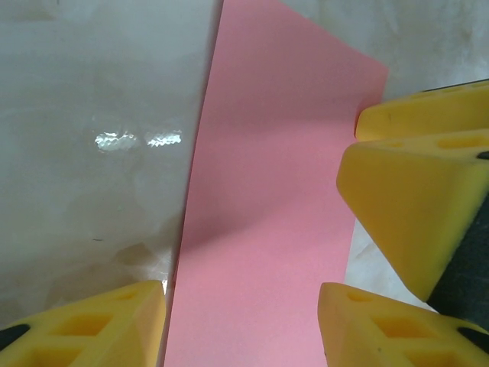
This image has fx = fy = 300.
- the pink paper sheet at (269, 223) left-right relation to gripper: right
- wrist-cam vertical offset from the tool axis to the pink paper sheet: up: 0.4 centimeters
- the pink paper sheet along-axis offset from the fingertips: 3.5 centimeters
